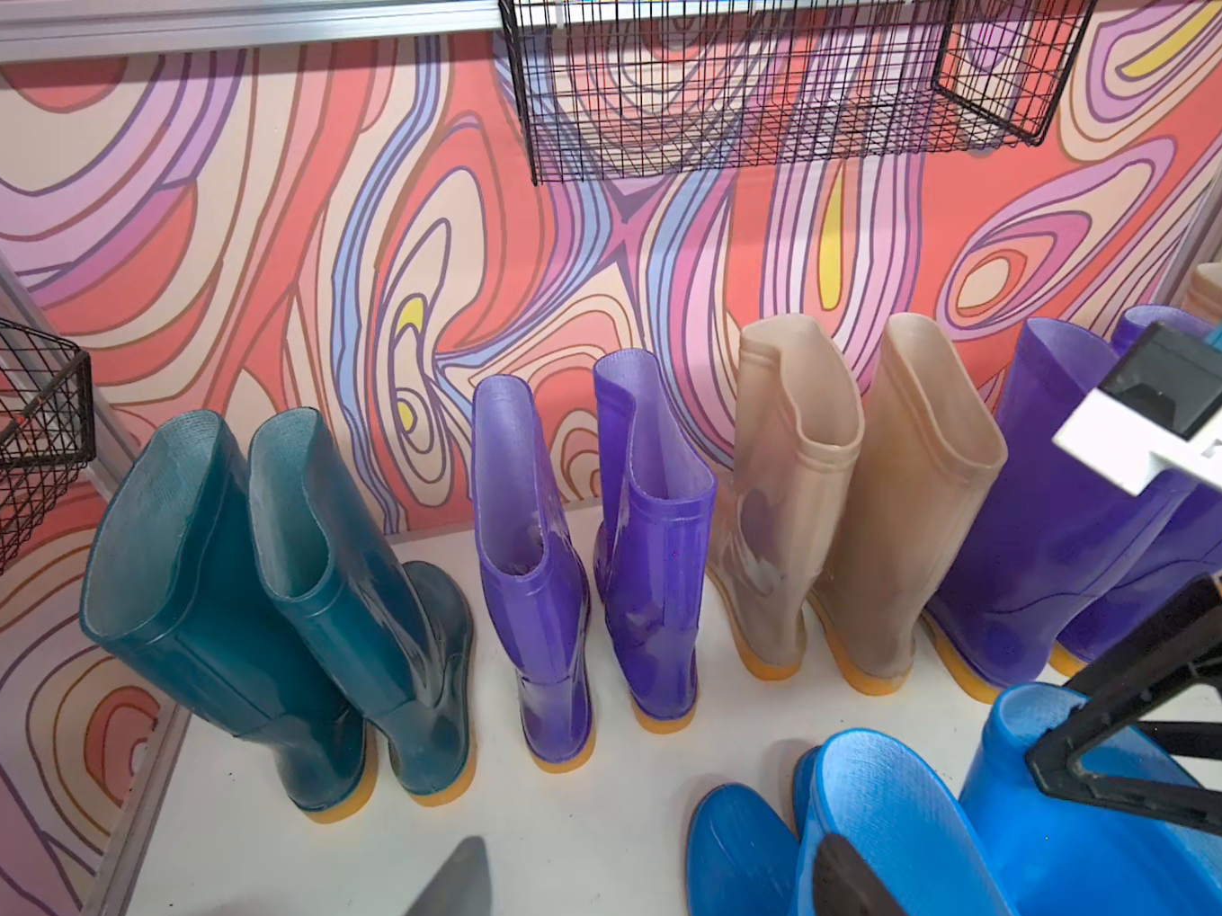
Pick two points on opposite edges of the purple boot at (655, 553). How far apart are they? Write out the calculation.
Actual span ≈ 28.6 cm
Opposite edges: (654, 357), (656, 732)
Apparent span = √((656 − 654)² + (732 − 357)²) = 375 px
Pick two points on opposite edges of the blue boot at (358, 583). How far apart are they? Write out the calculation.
Actual span ≈ 27.0 cm
Opposite edges: (255, 436), (473, 747)
Apparent span = √((473 − 255)² + (747 − 436)²) = 380 px
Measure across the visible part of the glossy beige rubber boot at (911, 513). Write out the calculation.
Actual span ≈ 27.8 cm
Opposite edges: (862, 692), (957, 353)
Apparent span = √((957 − 862)² + (692 − 353)²) = 352 px
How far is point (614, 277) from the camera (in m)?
0.609
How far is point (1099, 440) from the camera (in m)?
0.200
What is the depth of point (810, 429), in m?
0.395
